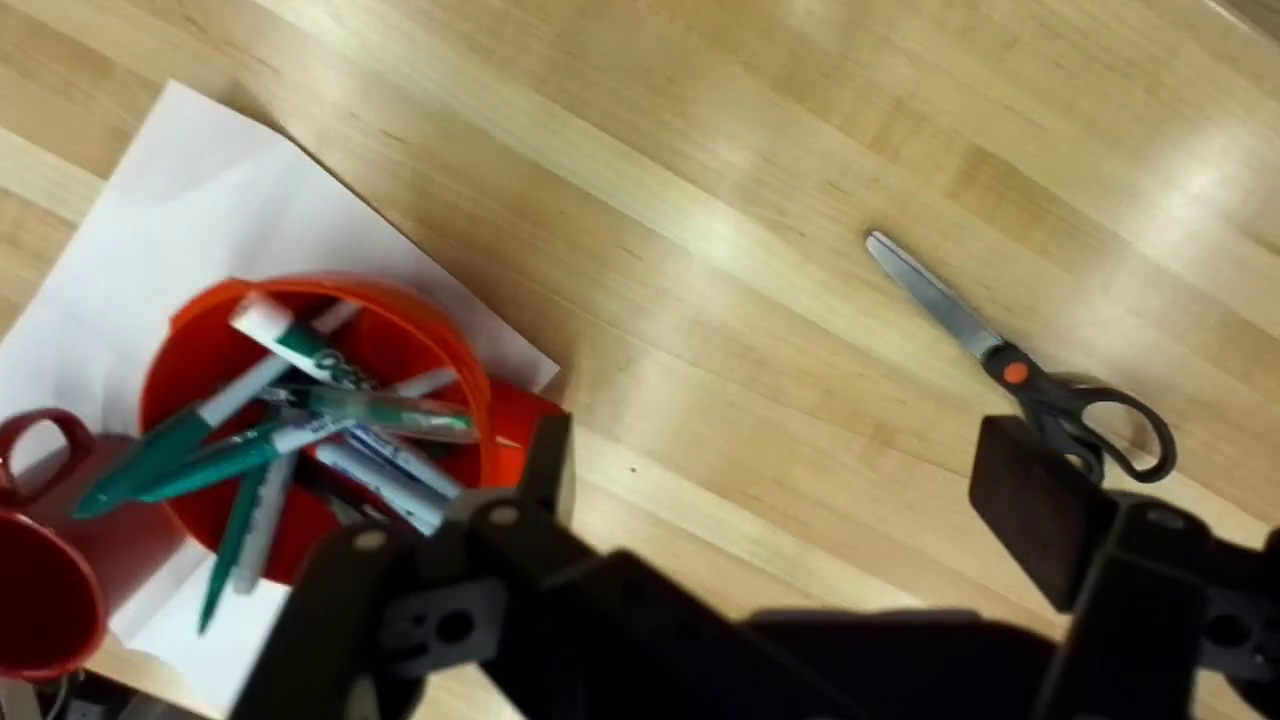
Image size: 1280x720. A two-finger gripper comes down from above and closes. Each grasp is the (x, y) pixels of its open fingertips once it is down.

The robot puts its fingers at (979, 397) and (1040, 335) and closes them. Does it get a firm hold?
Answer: Yes

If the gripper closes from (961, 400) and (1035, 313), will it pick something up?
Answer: Yes

